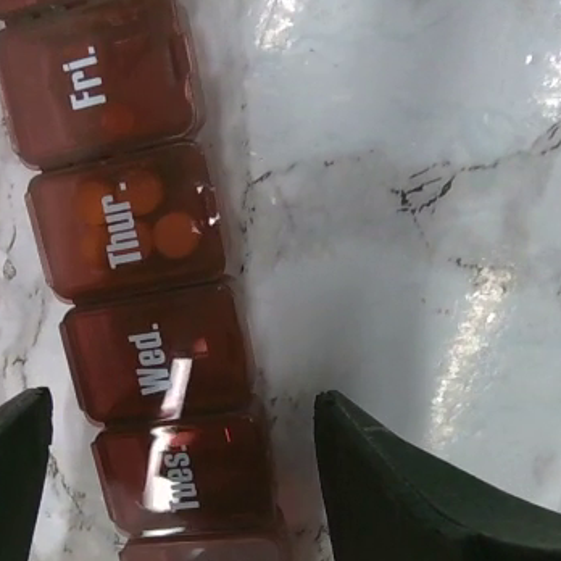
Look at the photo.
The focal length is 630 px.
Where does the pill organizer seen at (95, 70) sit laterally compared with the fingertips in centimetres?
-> Left 1.5 centimetres
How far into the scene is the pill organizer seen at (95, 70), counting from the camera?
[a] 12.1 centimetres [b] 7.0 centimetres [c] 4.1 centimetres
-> a
